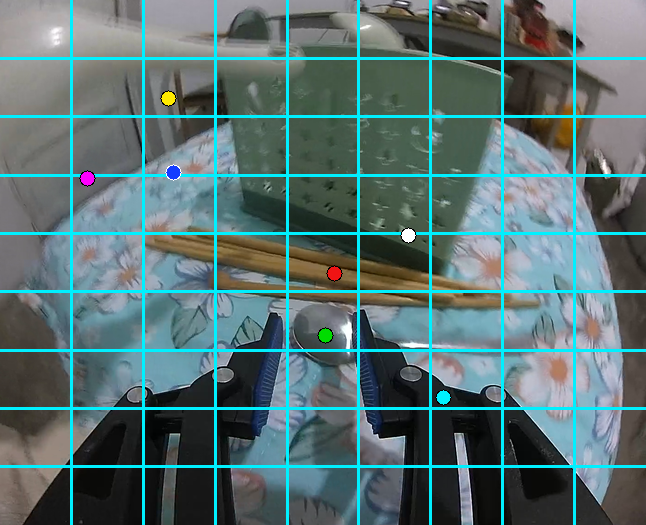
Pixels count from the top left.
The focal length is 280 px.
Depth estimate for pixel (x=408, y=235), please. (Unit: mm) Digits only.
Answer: 180
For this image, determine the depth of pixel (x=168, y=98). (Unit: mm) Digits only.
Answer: 1085
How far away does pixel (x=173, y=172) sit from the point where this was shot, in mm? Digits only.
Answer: 293
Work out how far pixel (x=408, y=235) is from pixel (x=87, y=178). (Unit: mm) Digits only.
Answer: 1679
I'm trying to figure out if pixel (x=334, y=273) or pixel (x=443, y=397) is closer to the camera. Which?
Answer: pixel (x=443, y=397)
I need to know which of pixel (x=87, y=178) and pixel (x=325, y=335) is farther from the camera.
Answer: pixel (x=87, y=178)
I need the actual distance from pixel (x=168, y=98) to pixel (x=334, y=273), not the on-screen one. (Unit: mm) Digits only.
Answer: 1448
